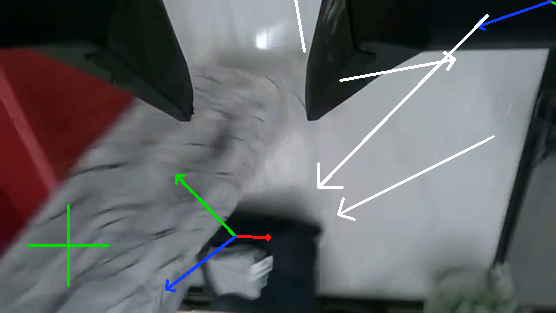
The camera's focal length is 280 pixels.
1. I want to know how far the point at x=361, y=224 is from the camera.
54.0 cm
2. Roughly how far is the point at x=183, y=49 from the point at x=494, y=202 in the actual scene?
57.4 cm
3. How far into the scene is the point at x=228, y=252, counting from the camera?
53.2 cm
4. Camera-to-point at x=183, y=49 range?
45.1 cm
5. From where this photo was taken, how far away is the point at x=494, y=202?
46.8 cm
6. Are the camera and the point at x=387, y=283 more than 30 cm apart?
yes
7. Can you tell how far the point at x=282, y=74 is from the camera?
43.9 cm
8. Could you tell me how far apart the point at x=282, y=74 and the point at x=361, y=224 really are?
31.9 cm
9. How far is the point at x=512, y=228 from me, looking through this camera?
48.3 cm
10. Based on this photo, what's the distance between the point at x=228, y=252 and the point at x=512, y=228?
50.8 cm
